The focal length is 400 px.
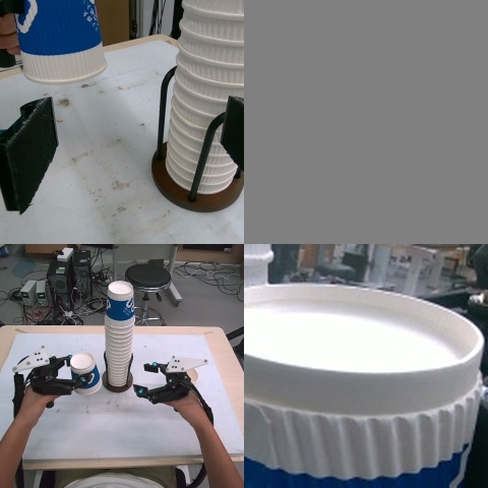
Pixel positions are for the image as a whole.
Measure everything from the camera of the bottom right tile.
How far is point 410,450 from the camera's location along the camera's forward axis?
0.069m

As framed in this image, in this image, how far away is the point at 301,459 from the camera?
0.210ft

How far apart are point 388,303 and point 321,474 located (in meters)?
0.053

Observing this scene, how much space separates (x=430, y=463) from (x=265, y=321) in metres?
0.043

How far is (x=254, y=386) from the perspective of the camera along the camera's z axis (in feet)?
0.210

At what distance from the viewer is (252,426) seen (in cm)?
6.4

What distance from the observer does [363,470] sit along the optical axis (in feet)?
0.218

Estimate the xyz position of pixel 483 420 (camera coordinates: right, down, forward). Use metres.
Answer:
(0.024, 0.012, 0.091)

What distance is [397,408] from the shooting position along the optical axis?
6.7 centimetres

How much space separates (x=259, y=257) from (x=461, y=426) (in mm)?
134

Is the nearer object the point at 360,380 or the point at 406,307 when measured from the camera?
the point at 360,380

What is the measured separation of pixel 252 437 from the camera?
0.064 metres

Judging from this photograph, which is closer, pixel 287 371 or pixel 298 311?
pixel 287 371

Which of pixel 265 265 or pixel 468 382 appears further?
pixel 265 265

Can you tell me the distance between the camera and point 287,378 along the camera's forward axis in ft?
0.206

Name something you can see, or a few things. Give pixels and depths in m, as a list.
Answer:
- cup (323,459): 0.064 m

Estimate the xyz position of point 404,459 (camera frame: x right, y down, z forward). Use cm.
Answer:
(0.6, 1.6, 6.9)

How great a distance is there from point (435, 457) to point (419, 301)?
0.138ft
